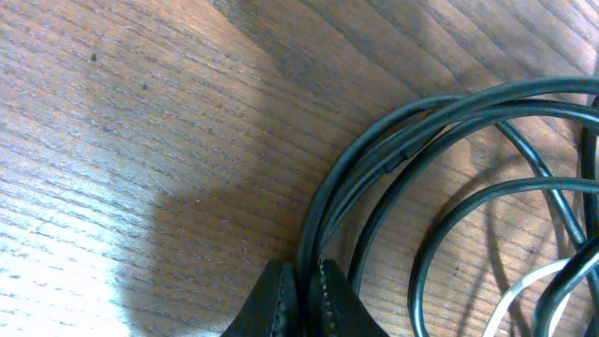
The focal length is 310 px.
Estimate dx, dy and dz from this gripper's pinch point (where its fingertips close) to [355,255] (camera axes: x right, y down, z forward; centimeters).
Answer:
(1.9, -0.5, 0.8)

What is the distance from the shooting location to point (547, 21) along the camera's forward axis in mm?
122

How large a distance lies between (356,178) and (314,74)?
0.118 feet

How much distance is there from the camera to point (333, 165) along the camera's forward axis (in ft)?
0.324

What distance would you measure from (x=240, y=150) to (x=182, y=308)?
0.051 m

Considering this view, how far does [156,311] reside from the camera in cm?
8.9

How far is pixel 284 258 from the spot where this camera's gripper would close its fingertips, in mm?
7

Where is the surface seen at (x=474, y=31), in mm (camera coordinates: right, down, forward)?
(65, -52, 113)

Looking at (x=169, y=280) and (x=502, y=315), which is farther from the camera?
(x=502, y=315)

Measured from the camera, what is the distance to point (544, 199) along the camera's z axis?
12.8 centimetres

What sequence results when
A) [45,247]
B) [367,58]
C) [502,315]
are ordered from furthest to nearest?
1. [502,315]
2. [367,58]
3. [45,247]

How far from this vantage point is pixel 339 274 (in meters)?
0.078

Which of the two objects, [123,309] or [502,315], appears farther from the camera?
[502,315]

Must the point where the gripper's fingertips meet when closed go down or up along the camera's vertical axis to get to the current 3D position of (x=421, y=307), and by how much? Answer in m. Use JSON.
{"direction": "down", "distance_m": 0.017}

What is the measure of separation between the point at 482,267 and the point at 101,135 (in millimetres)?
142

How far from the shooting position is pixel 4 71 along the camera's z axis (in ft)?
0.248

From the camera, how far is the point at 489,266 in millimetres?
122

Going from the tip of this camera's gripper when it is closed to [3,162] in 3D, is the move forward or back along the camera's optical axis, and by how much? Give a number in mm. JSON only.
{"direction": "back", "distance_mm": 19}

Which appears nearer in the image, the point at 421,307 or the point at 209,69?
the point at 209,69

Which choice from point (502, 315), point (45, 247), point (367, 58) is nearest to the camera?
point (45, 247)

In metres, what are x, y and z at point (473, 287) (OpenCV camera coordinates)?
(0.069, 0.047, 0.121)

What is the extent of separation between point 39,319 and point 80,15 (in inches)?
3.23

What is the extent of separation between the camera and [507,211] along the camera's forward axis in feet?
0.402

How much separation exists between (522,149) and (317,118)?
0.086 m

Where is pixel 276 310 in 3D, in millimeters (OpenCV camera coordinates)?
(-6, 31, 67)

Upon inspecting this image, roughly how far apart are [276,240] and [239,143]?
3.3cm

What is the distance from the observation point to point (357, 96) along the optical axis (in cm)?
10.1
